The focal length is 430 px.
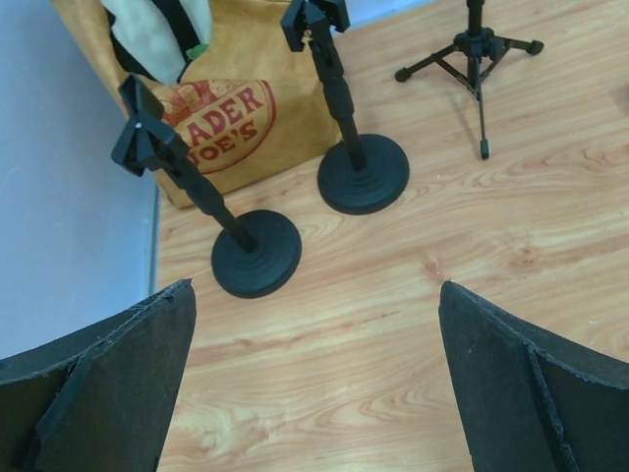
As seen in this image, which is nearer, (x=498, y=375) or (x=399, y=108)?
(x=498, y=375)

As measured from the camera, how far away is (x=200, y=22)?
1.901 feet

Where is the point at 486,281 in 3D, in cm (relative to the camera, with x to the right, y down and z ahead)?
(16.7, 4.5, 41.0)

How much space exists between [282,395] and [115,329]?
0.349 meters

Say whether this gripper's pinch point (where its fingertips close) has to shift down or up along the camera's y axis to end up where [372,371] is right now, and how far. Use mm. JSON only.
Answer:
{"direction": "down", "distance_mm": 110}

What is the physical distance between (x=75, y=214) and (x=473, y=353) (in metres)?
0.501

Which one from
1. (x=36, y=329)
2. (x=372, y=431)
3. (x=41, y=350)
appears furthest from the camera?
(x=36, y=329)

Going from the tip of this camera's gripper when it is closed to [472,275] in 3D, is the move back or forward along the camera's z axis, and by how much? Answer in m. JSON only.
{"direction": "forward", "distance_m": 0.268}

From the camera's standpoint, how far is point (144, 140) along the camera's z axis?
310 millimetres

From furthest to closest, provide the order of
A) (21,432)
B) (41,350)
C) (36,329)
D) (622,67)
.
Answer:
(622,67), (36,329), (41,350), (21,432)

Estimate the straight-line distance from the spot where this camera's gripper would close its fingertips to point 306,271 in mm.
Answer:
325

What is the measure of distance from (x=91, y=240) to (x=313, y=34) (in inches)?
14.26

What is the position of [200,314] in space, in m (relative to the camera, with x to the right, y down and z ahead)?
(-0.131, 0.089, 0.487)

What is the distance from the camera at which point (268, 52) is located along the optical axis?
20.02 inches

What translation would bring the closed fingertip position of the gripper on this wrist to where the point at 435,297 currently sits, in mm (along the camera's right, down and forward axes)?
(120, 42, 269)

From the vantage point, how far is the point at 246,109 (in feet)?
1.485

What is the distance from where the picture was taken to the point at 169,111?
429mm

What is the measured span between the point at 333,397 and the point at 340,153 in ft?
0.909

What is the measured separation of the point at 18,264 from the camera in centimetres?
40.7

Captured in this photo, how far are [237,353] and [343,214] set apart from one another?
0.194m

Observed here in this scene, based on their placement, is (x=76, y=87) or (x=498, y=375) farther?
(x=76, y=87)

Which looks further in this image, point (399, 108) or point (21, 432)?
point (399, 108)

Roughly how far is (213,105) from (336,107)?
13.4 cm

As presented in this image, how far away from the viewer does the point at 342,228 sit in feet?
1.595

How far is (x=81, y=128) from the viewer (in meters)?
0.547

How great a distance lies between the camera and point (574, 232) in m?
0.407

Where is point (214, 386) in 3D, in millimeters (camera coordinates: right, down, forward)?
(-103, 157, 440)
